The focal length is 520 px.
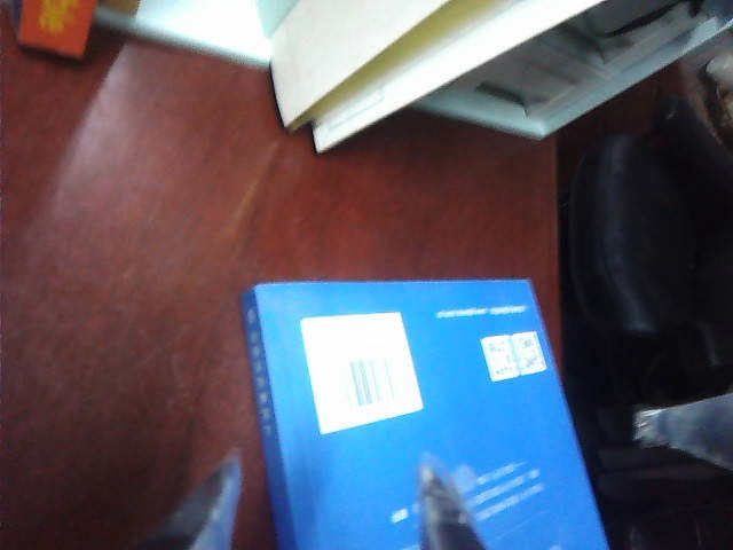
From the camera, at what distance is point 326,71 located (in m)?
0.21

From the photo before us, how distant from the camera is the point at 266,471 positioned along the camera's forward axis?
0.18m

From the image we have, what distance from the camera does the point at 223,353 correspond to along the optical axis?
18.2 centimetres

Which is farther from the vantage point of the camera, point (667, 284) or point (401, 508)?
point (667, 284)

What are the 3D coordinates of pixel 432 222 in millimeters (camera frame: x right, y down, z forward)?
(32, -30, 284)

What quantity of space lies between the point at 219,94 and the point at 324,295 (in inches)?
3.80

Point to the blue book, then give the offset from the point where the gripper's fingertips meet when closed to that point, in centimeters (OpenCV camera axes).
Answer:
[435,424], offset (3.6, 1.8, 10.3)

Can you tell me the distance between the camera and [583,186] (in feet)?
3.50

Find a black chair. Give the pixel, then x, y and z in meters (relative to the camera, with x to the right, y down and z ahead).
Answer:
(641, 262), at (0.506, -0.027, 0.985)

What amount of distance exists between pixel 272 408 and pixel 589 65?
0.951 feet

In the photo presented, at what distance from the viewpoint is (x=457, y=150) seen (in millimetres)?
319

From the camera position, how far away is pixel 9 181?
155mm

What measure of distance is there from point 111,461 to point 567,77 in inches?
12.75

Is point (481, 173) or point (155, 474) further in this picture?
point (481, 173)

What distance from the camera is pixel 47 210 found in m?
0.16

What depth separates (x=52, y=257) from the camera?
6.15 inches

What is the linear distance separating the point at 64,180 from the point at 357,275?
4.67 inches

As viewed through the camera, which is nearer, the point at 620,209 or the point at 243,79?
the point at 243,79

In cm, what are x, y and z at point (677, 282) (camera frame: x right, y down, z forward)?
(59.4, 1.0, 102.2)
